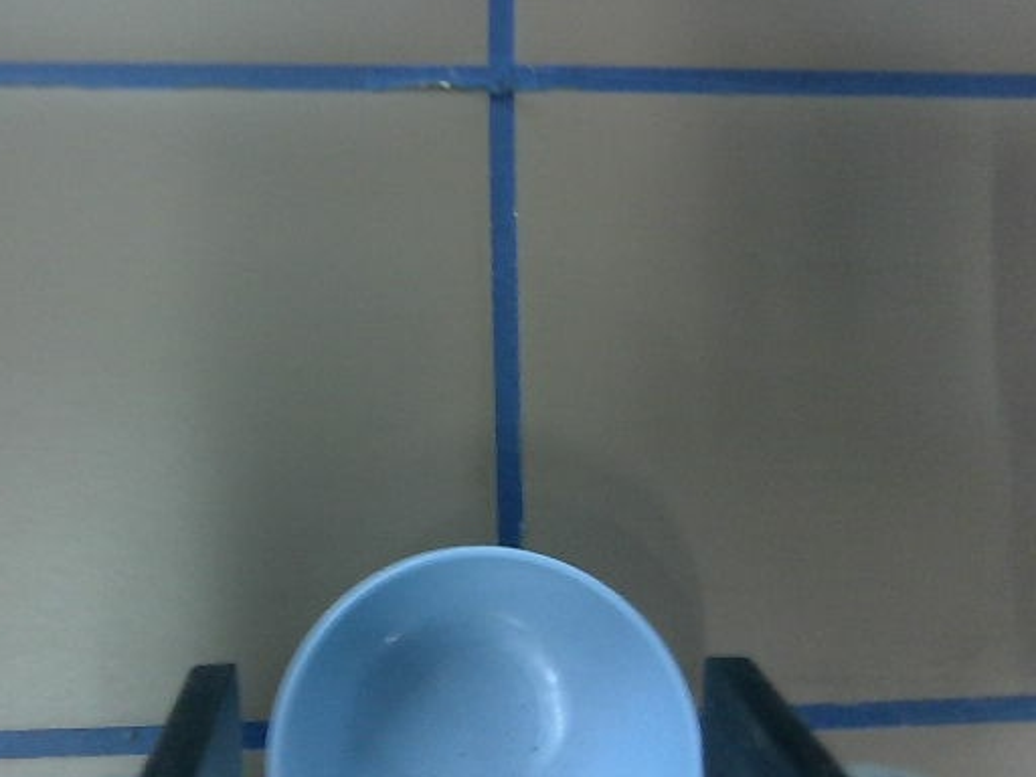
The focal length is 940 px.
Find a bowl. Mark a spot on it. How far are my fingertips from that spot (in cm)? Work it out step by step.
Where the fingertips would meet: pixel (466, 695), depth ≈ 16.0 cm
Bowl: pixel (480, 695), depth ≈ 36.4 cm
Ahead = object depth - fingertip depth = 36.4 - 16.0 = 20.4 cm
Right of the fingertips ≈ 2.1 cm
Down from the fingertips ≈ 7.4 cm
Total distance = sqrt(ahead^2 + right^2 + down^2) = sqrt(20.4^2 + 2.1^2 + 7.4^2) = 21.8 cm
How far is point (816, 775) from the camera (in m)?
0.129
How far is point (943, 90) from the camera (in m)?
0.404
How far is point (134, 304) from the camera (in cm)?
38.7
